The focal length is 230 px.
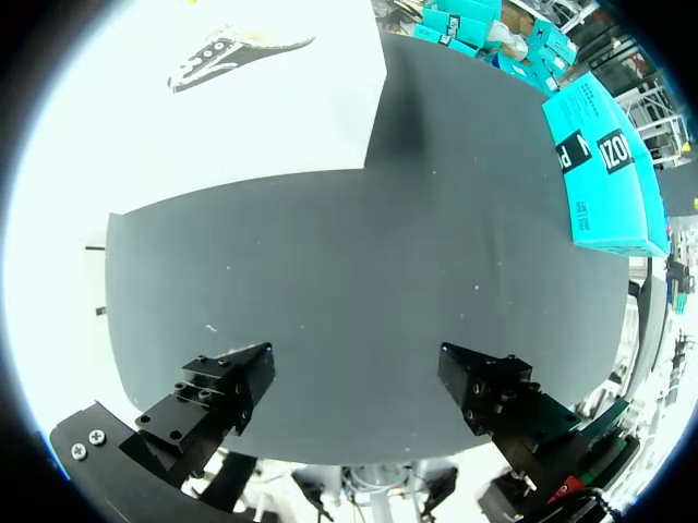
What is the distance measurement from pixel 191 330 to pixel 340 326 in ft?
0.591

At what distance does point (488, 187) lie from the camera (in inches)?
9.61

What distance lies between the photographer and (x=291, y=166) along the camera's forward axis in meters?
0.208

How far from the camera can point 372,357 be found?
23.4 centimetres

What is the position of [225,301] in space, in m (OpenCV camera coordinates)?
(-0.140, 0.036, 0.219)

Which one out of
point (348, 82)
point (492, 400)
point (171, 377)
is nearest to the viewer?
point (492, 400)

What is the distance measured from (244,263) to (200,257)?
2.31 inches

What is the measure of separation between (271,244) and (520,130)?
15.97 inches

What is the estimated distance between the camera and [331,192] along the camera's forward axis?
8.94 inches

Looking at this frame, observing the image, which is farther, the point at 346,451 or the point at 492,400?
the point at 346,451

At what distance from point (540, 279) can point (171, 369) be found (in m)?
0.529

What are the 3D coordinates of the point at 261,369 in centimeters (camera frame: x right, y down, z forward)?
(-4.1, 4.4, 8.7)

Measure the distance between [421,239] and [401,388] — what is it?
17.2 centimetres

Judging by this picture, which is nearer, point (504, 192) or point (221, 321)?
point (221, 321)

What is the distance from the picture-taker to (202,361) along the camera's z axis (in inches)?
2.82

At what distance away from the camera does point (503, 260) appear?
24.7 cm

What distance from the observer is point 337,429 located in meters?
0.232

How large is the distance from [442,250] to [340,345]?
150 mm

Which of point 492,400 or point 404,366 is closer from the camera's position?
point 492,400

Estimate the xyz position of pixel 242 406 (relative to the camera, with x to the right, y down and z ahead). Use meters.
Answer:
(-0.043, 0.054, 0.069)

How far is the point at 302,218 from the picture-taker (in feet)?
0.738

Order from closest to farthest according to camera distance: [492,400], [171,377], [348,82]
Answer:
[492,400] → [348,82] → [171,377]

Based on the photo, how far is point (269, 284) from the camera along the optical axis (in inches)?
8.80
